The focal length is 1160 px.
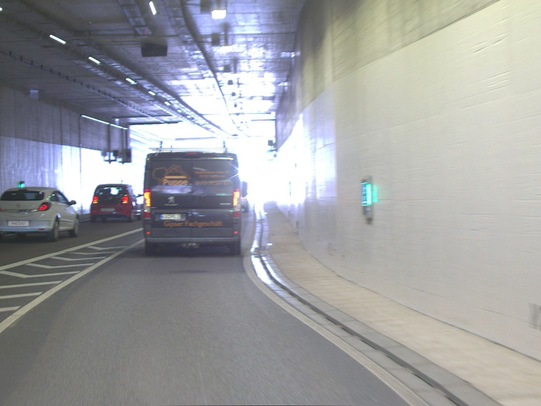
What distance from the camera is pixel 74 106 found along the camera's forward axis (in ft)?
160

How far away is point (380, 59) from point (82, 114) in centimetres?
3676

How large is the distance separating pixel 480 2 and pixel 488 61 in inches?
24.8

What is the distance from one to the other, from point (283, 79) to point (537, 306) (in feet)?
106

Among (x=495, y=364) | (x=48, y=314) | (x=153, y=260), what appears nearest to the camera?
(x=495, y=364)

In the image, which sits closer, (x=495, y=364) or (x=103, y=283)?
(x=495, y=364)

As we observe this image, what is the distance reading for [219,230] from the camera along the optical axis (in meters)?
23.1

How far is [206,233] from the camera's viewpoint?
76.0ft

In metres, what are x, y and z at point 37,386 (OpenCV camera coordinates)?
(-1.75, 1.37, 8.67)

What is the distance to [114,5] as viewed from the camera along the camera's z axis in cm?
2305

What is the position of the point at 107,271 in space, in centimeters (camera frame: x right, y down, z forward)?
(-281, 117, 1991)

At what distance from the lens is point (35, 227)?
2898 centimetres

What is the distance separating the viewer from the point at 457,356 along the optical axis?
997cm

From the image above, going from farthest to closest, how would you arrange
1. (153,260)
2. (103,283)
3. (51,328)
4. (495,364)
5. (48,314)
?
(153,260)
(103,283)
(48,314)
(51,328)
(495,364)

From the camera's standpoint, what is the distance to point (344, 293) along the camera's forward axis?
15.6 metres

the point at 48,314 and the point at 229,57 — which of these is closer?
the point at 48,314

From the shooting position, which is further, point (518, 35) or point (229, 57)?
point (229, 57)

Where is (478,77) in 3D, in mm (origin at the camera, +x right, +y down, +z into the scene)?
(1971, -1176, 10996)

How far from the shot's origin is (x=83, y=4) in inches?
896

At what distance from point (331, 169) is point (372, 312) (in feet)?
24.6

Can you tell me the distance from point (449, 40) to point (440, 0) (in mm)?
582

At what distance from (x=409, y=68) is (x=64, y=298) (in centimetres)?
547

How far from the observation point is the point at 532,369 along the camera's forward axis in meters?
9.10
